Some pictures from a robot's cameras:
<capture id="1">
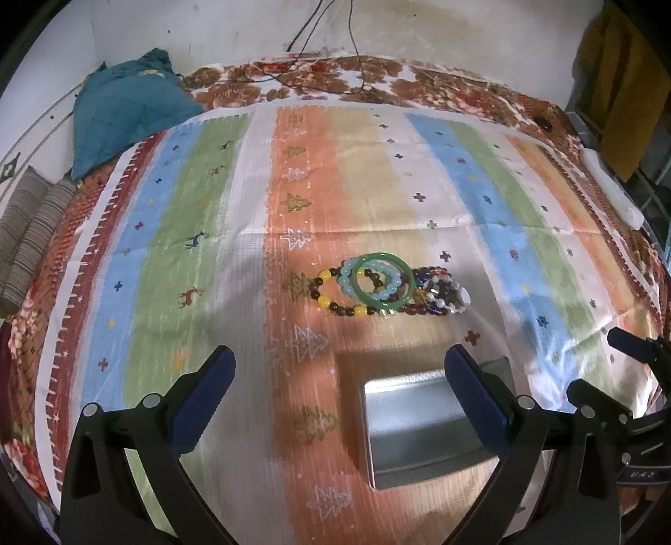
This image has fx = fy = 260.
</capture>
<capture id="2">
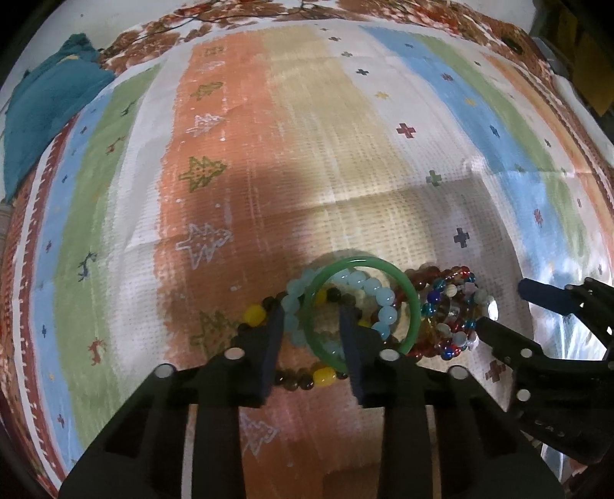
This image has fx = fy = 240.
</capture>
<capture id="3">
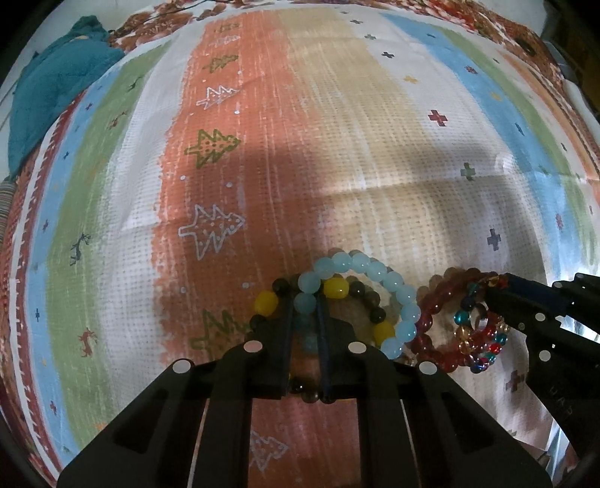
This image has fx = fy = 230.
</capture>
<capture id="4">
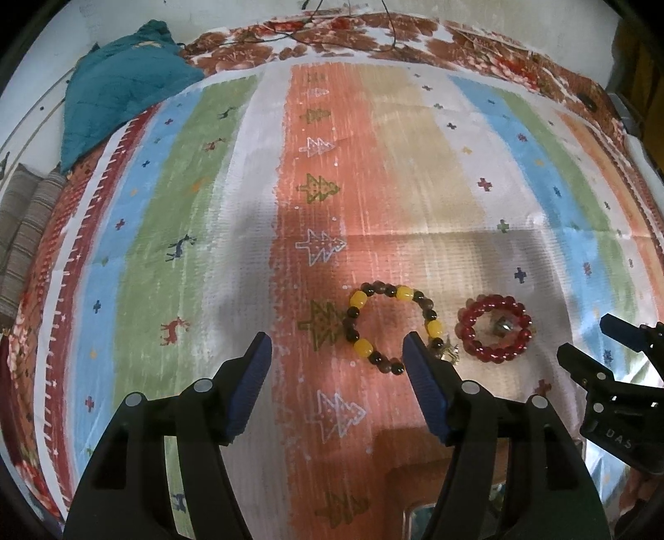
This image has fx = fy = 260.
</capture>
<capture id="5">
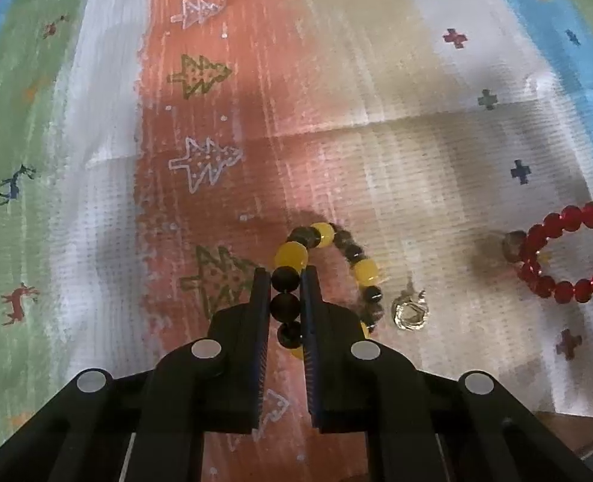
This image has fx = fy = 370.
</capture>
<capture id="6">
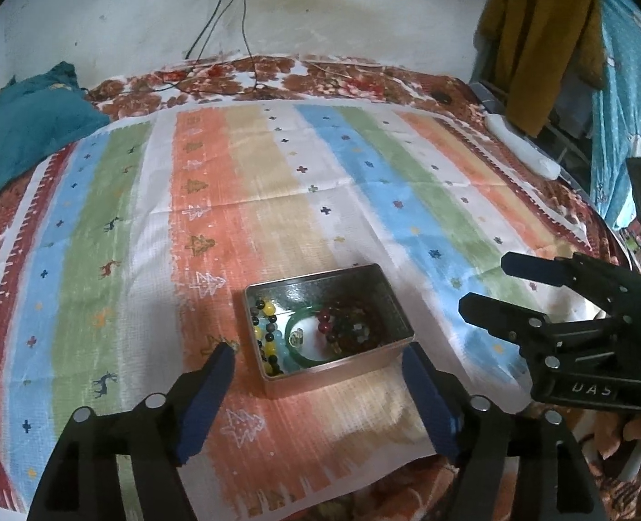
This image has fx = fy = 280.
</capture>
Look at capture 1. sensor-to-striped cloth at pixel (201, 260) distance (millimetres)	297
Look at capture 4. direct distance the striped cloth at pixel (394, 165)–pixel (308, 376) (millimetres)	228
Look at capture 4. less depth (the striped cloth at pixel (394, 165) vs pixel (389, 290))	pixel (389, 290)
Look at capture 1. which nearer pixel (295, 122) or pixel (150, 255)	pixel (150, 255)
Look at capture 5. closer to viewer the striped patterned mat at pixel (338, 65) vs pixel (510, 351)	pixel (510, 351)
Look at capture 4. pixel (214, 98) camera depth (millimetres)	343
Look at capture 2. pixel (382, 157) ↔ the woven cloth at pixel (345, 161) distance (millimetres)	34
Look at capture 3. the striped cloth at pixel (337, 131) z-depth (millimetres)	152
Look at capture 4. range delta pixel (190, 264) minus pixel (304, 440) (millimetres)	61
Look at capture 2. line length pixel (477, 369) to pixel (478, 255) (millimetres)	92
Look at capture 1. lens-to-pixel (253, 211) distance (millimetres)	342
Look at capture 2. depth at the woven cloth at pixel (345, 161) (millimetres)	182
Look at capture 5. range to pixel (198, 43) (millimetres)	229
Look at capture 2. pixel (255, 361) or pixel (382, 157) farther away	pixel (382, 157)
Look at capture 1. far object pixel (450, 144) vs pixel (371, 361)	pixel (450, 144)
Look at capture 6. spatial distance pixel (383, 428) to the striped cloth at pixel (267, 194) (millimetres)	366
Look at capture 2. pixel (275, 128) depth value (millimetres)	194
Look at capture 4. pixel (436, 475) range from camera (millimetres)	141
